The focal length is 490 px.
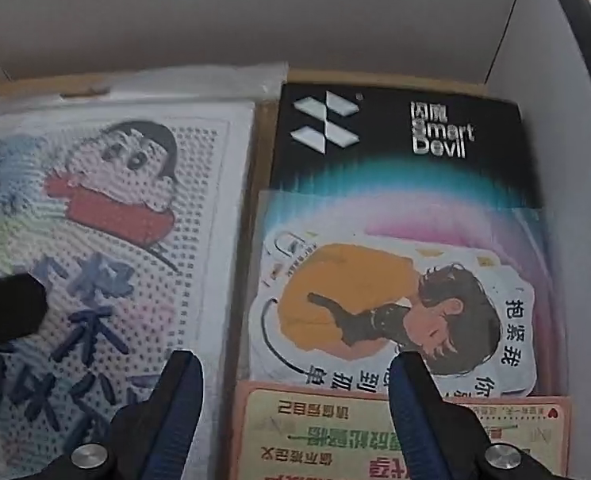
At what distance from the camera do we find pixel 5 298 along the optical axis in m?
0.133

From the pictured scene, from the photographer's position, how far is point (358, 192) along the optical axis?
0.556ft

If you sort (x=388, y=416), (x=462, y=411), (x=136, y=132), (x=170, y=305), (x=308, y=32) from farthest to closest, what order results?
1. (x=308, y=32)
2. (x=136, y=132)
3. (x=170, y=305)
4. (x=388, y=416)
5. (x=462, y=411)

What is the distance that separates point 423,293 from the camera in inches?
6.06

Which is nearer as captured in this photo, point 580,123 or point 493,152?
point 580,123

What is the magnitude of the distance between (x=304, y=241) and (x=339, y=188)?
0.024 meters

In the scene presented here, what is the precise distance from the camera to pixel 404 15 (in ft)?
0.659

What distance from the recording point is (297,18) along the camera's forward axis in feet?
0.676

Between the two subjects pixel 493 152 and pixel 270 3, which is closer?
pixel 493 152

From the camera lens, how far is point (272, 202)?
0.169m

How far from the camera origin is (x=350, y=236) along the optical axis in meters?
0.163

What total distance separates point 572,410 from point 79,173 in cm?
20.0

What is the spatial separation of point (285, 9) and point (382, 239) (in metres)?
0.115

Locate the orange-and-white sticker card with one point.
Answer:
(389, 444)

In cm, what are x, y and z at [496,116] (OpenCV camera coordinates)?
(8.1, -5.0, 18.3)

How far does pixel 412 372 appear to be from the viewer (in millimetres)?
106

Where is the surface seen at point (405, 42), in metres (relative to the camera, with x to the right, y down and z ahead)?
(0.052, -0.093, 0.215)

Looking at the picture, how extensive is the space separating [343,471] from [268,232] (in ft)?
0.266
